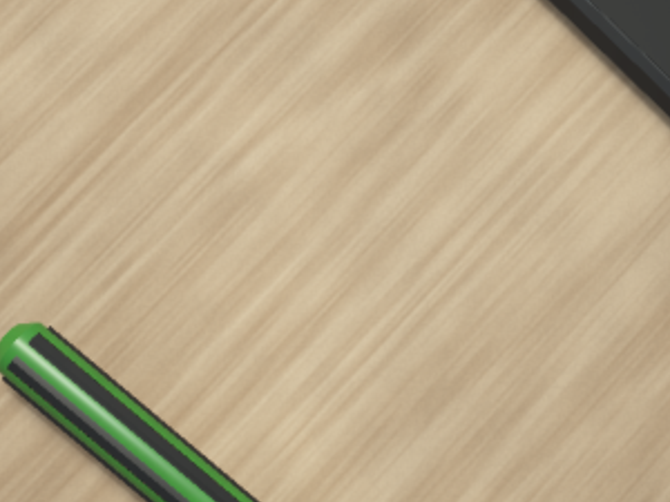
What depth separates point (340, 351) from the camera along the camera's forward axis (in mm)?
165

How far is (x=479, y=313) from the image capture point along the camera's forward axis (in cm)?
17.1

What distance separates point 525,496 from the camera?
6.61 inches

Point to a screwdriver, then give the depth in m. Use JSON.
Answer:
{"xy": [164, 469], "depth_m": 0.144}

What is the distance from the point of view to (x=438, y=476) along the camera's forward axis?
0.543 feet

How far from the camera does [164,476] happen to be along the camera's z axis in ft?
0.471

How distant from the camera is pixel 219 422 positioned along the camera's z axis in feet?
0.523

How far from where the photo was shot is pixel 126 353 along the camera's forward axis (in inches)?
6.23

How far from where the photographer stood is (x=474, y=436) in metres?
0.168
